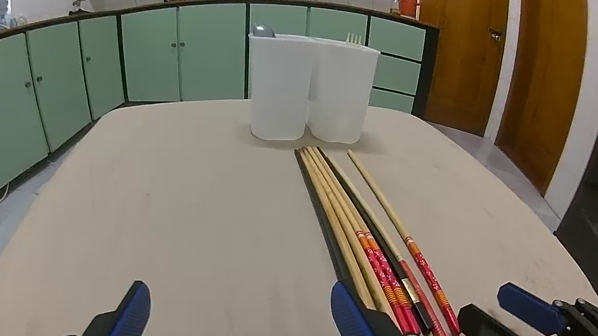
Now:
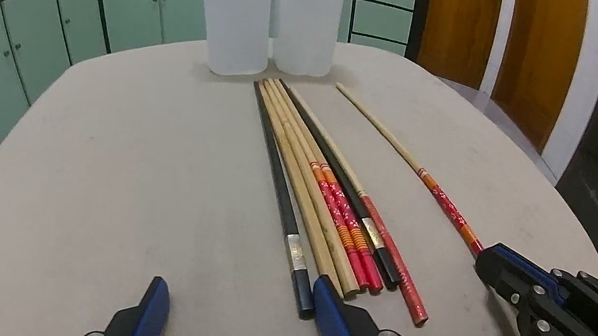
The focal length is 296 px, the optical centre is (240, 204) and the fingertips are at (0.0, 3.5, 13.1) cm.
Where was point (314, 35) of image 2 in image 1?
[347, 105]
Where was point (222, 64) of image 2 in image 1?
[265, 131]
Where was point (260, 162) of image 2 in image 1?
[311, 231]
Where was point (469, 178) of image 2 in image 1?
[483, 240]
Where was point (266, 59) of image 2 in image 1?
[304, 126]
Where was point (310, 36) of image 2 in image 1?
[344, 106]
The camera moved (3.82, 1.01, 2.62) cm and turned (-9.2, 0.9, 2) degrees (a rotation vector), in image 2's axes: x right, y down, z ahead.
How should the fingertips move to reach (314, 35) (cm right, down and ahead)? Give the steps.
Same point in image 1: (347, 105)
Lens distortion: large, but it has little effect on this depth
Without the rotation = (347, 105) rotated by (9.2, -0.9, -2) degrees = (345, 45)
Parallax in x = 345 - 314 = 31 px
Pixels from centre = 345 - 240 = 105 px
Depth = (focal length * move right - pixels from centre * move ahead) / parallax = (296 * 3.82 - 105 * 2.62) / 31 = (1130.72 - 275.1) / 31 = 855.62 / 31 = 27.6 cm
Right of the camera: about 8.0 cm
Down from the camera: about -18.3 cm
Offset = (right, down, depth) - fingertips = (8.0, -18.3, 27.6) - (0.0, 3.5, 13.1) = (8.0, -21.8, 14.5) cm
Is that point where the fingertips would close? no
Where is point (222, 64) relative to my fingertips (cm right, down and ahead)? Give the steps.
Same point in image 1: (265, 131)
Lens distortion: small
Without the rotation = (265, 131) rotated by (9.2, -0.9, -2) degrees = (258, 77)
Parallax in x = 258 - 222 = 36 px
Pixels from centre = 258 - 240 = 18 px
Depth = (focal length * move right - pixels from centre * move ahead) / parallax = (296 * 3.82 - 18 * 2.62) / 36 = (1130.72 - 47.16) / 36 = 1083.56 / 36 = 30.1 cm
Right of the camera: about -2.0 cm
Down from the camera: about -15.6 cm
Offset = (right, down, depth) - fingertips = (-2.0, -15.6, 30.1) - (0.0, 3.5, 13.1) = (-2.0, -19.1, 17.0) cm
Is that point where the fingertips would close? no
